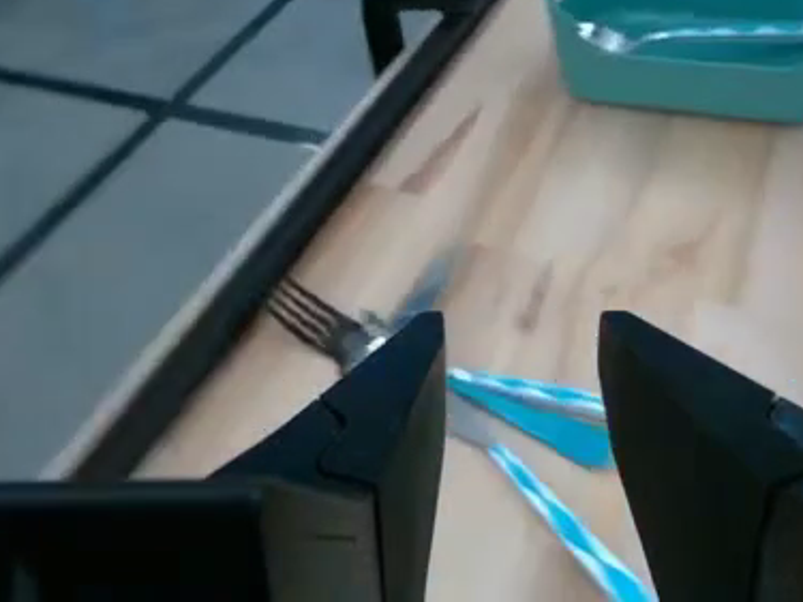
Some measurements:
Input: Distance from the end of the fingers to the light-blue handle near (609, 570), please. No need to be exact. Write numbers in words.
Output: eight inches
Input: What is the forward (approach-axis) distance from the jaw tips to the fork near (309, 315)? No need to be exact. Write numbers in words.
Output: ten inches
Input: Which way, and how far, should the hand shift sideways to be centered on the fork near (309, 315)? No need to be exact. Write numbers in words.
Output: left: four inches
